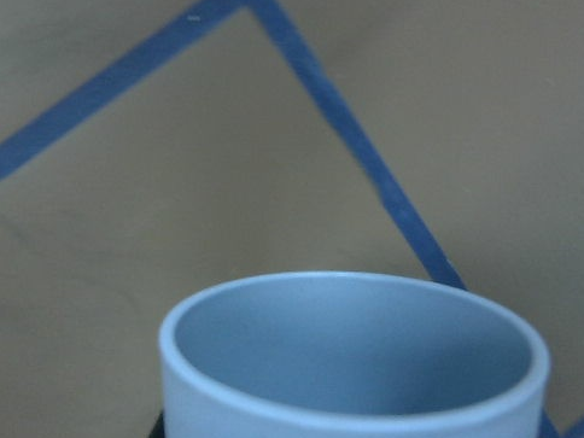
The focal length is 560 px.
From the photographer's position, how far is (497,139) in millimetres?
231

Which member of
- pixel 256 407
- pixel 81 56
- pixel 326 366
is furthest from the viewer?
pixel 81 56

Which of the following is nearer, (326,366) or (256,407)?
(256,407)

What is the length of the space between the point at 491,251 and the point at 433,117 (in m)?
0.063

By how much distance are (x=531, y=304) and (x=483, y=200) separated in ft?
0.177

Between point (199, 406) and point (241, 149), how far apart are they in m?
0.128

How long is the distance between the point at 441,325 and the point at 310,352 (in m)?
0.036

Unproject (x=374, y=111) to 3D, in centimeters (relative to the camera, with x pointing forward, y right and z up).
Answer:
(21.9, 3.2, 4.2)

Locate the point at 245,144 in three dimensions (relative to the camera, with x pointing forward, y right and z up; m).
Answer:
(0.211, -0.018, 0.028)

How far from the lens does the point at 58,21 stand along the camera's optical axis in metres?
0.191

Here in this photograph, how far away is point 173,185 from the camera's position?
0.683ft

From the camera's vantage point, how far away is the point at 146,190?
207mm

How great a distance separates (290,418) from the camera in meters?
0.092

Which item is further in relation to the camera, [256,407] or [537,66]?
[537,66]

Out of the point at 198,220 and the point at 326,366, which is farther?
the point at 198,220

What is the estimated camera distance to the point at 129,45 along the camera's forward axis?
0.647 ft

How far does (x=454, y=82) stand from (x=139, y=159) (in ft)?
0.413

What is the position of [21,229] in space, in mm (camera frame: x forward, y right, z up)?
(200, -97, -4)

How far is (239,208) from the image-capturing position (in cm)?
21.5

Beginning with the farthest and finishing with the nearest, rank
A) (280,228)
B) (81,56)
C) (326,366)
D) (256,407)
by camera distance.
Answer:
(280,228) > (81,56) > (326,366) > (256,407)

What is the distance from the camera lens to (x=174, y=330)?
13.2cm

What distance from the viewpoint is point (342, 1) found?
209 mm

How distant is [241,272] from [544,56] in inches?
5.94
